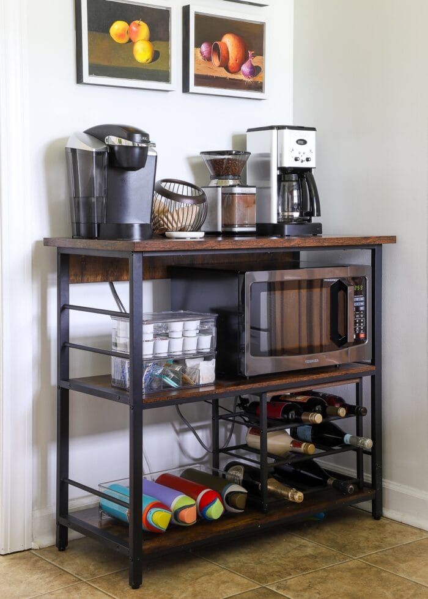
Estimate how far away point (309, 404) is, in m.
2.537
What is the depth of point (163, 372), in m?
2.223
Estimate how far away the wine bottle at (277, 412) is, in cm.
250.8
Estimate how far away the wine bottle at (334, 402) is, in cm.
258.8
